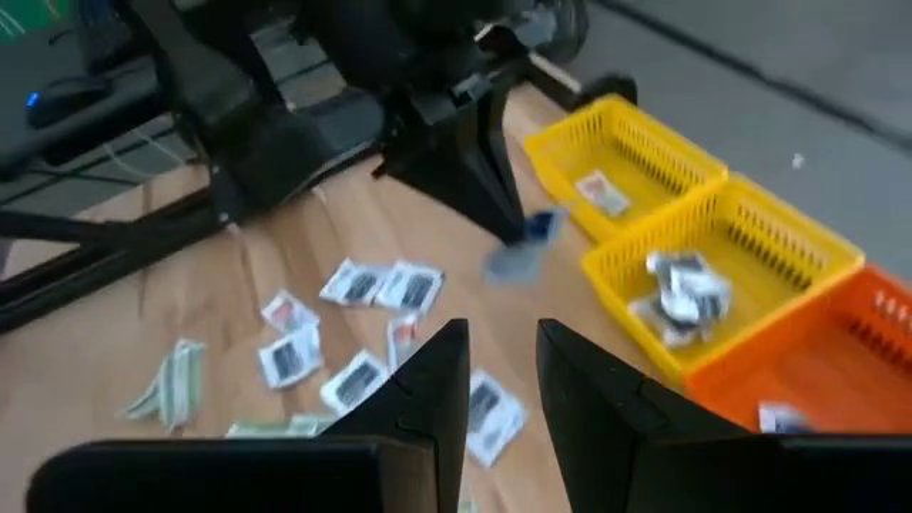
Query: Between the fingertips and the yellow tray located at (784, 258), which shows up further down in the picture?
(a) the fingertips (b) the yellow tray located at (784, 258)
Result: a
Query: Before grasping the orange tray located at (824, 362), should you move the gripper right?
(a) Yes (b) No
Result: a
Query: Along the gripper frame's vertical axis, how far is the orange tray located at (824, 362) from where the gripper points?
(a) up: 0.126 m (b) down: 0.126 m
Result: b
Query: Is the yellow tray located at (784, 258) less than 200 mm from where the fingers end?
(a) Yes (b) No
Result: b
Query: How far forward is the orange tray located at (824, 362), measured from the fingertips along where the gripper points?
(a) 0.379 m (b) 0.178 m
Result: b
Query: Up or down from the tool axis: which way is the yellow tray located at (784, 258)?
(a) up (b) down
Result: b
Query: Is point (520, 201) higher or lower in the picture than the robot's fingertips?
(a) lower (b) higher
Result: b
